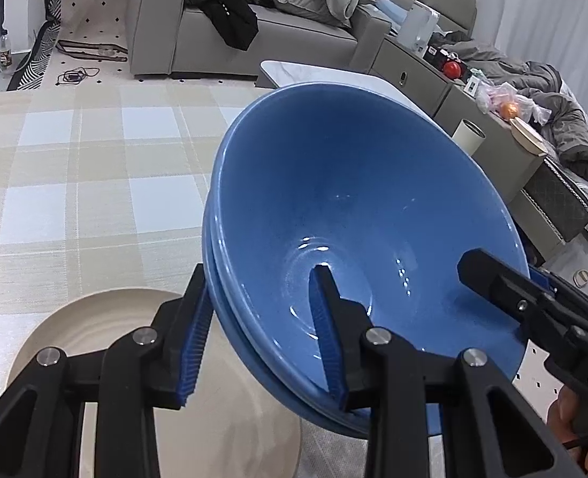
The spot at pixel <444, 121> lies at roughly 163 cm from the camera.
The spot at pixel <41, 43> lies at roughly 151 cm from the camera.
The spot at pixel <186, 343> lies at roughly 8 cm from the camera.
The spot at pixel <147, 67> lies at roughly 165 cm from the camera.
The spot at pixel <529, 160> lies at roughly 131 cm from the camera.
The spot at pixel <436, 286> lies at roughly 17 cm from the camera.
